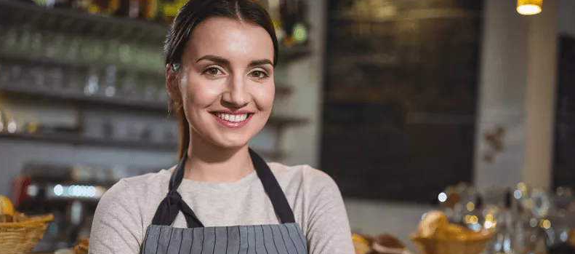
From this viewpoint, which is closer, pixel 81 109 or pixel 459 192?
pixel 459 192

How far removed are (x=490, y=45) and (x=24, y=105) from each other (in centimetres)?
317

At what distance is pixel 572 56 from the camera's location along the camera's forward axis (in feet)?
14.0

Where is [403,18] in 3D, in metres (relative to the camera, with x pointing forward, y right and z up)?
(4.64, 0.84, 0.79)

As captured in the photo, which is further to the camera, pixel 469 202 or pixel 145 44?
pixel 145 44

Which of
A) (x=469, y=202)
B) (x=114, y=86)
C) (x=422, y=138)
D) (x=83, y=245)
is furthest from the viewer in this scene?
(x=422, y=138)

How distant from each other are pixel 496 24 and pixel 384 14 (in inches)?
31.3

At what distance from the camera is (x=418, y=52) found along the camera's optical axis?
4623mm

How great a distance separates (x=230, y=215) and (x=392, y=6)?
3.65 m

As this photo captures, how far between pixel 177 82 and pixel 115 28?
2.72 meters

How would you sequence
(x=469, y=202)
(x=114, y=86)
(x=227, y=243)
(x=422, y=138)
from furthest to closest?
(x=422, y=138) > (x=114, y=86) > (x=469, y=202) > (x=227, y=243)

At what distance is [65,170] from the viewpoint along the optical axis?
390 cm

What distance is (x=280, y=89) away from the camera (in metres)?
4.39

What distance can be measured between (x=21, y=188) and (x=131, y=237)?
2645 millimetres

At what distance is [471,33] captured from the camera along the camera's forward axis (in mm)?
4558

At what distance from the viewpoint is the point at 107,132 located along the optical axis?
3.94 metres

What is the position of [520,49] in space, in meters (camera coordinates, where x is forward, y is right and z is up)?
(4.52, 1.64, 0.55)

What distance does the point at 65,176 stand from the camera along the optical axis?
387 centimetres

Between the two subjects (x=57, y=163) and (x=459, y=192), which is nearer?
(x=459, y=192)

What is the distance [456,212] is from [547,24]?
2.49 metres

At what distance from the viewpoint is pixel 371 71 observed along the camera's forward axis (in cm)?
467

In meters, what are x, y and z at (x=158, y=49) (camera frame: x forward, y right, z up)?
(4.24, -0.86, 0.51)

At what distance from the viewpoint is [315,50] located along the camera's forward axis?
4.64 m
